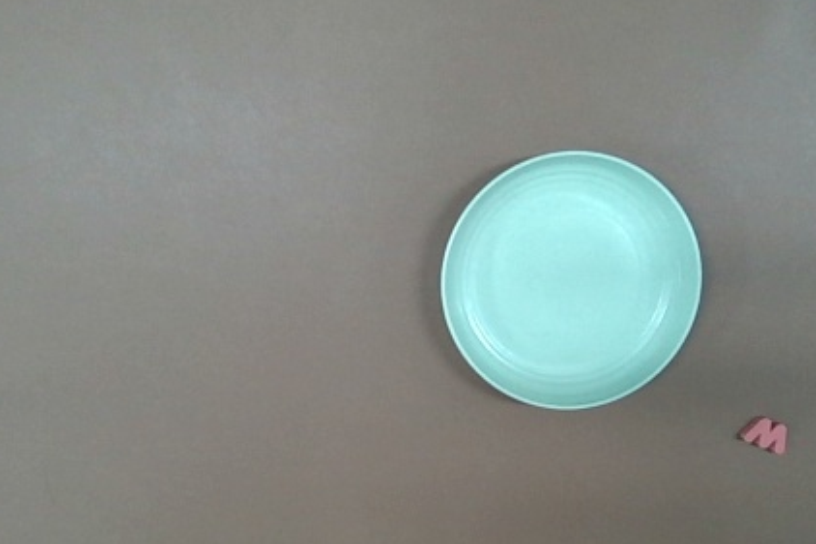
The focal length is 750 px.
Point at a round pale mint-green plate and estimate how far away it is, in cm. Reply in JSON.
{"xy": [571, 275], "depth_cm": 59.5}
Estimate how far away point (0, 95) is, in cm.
58.4
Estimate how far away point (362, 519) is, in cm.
64.6
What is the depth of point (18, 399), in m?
0.633
